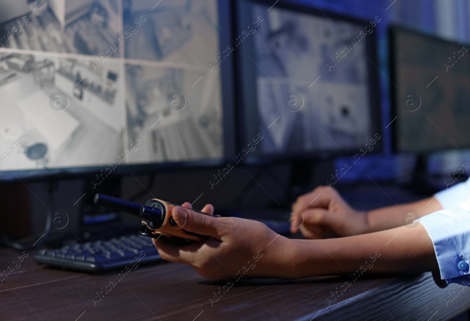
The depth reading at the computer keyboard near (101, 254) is 0.76 meters.
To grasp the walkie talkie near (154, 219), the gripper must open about 0.04 meters.
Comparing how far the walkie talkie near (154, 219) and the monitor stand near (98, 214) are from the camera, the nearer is the walkie talkie.
